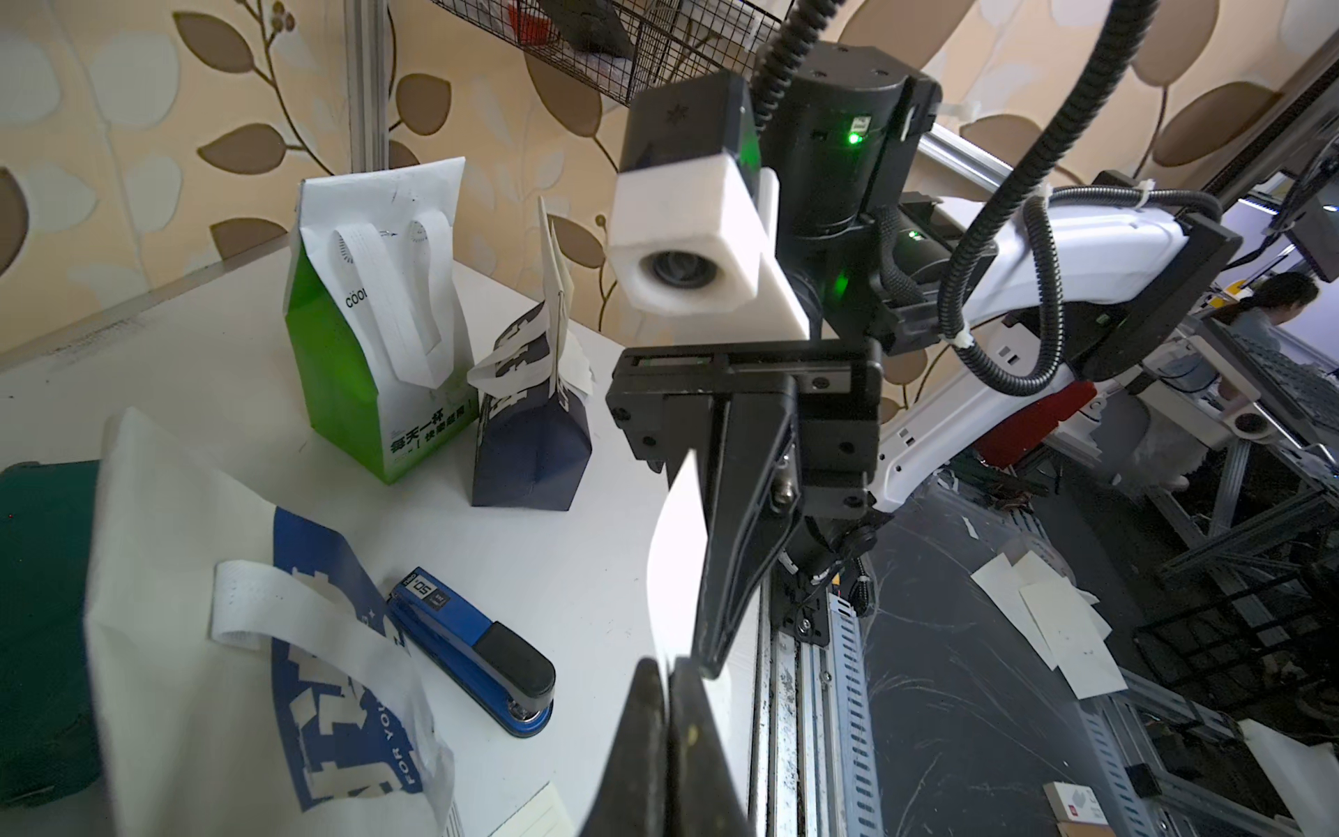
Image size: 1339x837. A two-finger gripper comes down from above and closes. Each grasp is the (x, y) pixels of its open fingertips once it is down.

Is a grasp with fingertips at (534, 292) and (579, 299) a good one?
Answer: Yes

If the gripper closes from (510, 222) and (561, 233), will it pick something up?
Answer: No

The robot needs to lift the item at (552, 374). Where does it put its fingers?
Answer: [[520, 266], [584, 288]]

